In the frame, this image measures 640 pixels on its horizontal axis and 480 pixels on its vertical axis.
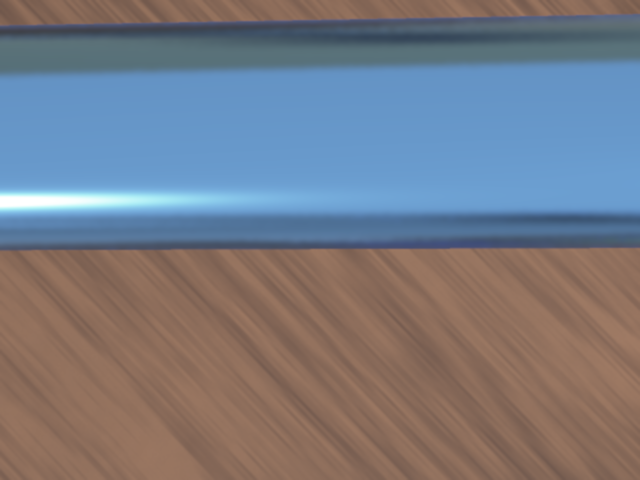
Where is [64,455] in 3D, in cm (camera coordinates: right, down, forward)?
(-11.4, 9.6, 113.9)

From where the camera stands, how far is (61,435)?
1.141m

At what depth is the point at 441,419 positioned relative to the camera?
1.154 metres

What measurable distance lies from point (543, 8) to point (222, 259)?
0.639 feet

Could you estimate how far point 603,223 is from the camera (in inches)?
24.68

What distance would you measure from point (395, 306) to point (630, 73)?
0.553 meters

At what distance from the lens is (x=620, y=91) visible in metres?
0.617

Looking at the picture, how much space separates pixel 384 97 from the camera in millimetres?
626

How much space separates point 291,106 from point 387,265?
54.3cm

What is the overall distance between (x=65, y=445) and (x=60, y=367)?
3.6cm

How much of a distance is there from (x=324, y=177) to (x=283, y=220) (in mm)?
17

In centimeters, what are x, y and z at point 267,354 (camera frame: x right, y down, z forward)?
(-2.4, 5.2, 115.6)

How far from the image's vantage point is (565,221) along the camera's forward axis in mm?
628

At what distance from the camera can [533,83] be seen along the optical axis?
62.1cm

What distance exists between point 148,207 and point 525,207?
0.310ft

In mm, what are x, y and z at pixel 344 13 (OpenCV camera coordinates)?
(11, -106, 1197)

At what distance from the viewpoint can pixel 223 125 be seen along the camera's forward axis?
0.631 m

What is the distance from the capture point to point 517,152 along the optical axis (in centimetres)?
62.0
